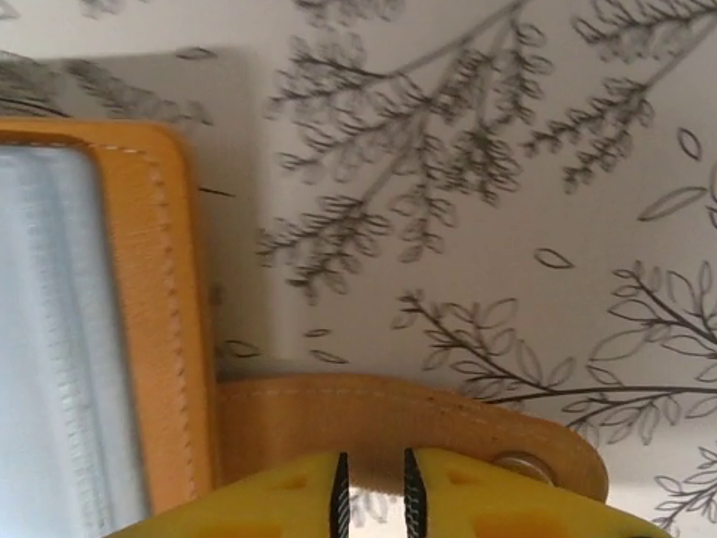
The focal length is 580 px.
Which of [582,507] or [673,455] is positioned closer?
[582,507]

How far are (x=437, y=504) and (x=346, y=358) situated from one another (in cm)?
2.8

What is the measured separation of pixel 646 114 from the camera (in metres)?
0.077

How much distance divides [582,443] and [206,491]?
57 millimetres

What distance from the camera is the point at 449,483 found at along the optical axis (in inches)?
3.05

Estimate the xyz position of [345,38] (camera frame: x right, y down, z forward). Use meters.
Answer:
(-0.002, -0.031, 0.077)

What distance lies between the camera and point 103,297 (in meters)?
0.079

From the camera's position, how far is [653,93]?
0.076 metres

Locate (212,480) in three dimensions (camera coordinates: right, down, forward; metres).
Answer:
(-0.022, 0.032, 0.089)

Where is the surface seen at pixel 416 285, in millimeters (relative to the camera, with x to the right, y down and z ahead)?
(9, 2, 88)

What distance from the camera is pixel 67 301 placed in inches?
3.10

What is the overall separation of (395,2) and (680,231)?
0.051 metres

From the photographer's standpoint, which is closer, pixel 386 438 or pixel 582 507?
pixel 582 507

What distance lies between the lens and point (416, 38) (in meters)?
0.076

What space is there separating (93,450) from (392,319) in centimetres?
4.9

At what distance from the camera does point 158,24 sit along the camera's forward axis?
7.8cm

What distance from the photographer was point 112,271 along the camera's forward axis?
78 millimetres

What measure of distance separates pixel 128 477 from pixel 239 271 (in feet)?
0.117

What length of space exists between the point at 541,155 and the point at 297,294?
41 millimetres

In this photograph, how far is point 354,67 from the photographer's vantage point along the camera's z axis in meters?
0.078
